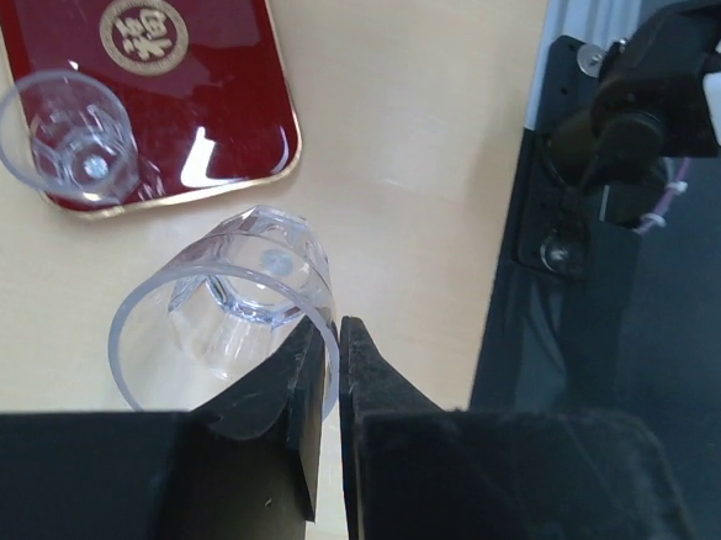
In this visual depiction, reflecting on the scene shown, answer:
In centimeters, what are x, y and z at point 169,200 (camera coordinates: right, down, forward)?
(-12.6, -4.6, 31.6)

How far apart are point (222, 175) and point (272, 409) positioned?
277mm

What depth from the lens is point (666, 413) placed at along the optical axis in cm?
41.4

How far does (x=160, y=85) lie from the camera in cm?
32.3

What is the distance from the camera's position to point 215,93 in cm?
33.2

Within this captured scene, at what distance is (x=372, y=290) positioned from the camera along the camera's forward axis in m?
0.35

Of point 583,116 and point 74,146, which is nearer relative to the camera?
point 74,146

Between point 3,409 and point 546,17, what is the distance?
501 mm

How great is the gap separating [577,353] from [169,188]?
33.7cm

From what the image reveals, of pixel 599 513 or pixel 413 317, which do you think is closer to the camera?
pixel 599 513

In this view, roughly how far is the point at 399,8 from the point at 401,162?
0.12 metres

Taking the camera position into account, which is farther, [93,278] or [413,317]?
[413,317]

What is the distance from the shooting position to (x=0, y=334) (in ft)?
0.95

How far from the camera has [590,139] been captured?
0.34 meters

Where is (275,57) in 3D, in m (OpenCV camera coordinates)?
(-0.060, -0.149, 0.336)

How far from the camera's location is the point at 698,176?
0.44 meters

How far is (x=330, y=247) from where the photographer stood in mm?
349

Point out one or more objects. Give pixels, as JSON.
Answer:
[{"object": "tilted glass", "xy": [232, 319]}]
